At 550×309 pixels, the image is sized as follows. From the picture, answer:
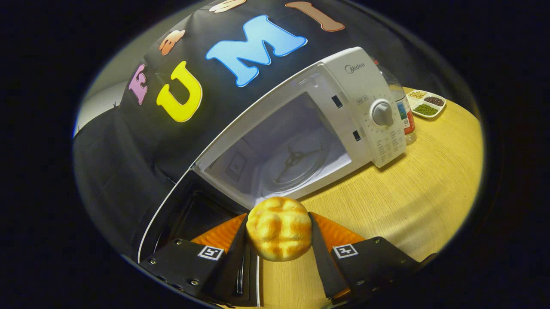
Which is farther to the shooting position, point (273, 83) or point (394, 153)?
point (273, 83)

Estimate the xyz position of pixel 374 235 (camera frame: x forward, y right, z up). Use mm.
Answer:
(152, 151, -137)

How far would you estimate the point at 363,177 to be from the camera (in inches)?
9.81

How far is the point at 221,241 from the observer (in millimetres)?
81

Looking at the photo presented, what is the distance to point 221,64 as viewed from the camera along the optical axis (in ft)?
1.36

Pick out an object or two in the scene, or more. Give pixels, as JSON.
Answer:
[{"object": "wooden table", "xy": [429, 193]}, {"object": "bottle", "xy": [404, 107]}, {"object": "glass turntable", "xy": [296, 165]}]

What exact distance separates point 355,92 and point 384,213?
216 millimetres

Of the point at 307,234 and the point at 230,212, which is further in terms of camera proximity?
the point at 230,212

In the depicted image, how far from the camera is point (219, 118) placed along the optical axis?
0.57 meters

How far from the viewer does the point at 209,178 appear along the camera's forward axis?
262 mm

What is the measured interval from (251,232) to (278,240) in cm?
2.5

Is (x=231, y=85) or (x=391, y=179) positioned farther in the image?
(x=231, y=85)

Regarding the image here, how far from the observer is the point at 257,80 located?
1.524ft

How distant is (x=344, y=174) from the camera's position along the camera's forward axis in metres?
0.27

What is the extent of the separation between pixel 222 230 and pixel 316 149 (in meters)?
0.32

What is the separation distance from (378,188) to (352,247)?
20.2cm

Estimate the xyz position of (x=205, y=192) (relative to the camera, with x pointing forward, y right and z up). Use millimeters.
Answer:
(263, -156, -78)

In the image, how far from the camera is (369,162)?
0.26 meters
